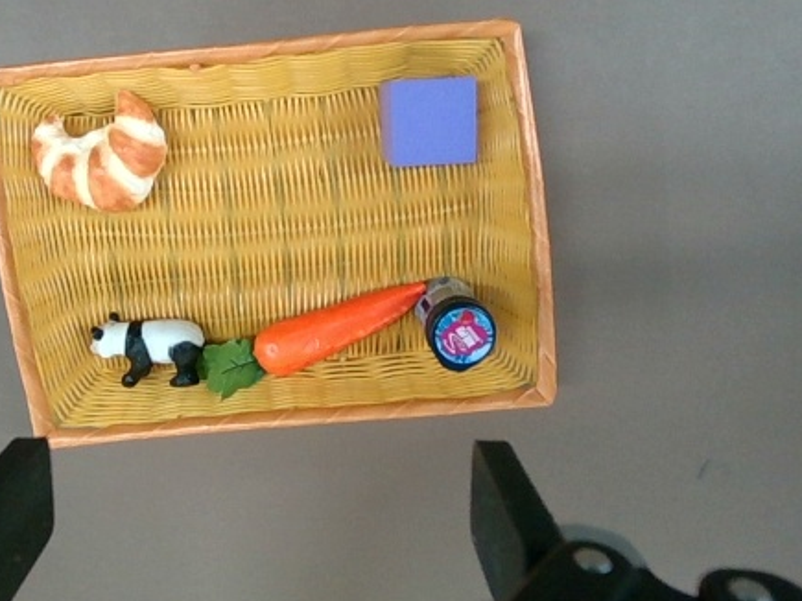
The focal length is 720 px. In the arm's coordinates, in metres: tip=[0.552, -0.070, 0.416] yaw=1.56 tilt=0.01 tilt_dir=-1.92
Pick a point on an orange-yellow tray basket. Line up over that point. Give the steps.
Orange-yellow tray basket: at (8, 242)
Where the gripper would land: (301, 247)
Error right in the picture ≈ -0.214 m
Error up in the picture ≈ 0.015 m
Picture right, in the arm's axes = (cos(yaw), sin(yaw)) = (cos(1.56), sin(1.56)) = (0.011, 1.000)
Picture up, in the arm's axes = (-sin(yaw), cos(yaw)) = (-1.000, 0.011)
Move = error right × picture right + error up × picture up = -0.214 × (0.011, 1.000) + 0.015 × (-1.000, 0.011) = (-0.017, -0.214) m
Target = tip + move = (0.552, -0.070) + (-0.017, -0.214) = (0.535, -0.284) m
Distance to move = √((-0.017)² + (-0.214)²) = 0.215 m
Lined up before moving (within 0.02 m)? 0.215 ≥ 0.02, so no
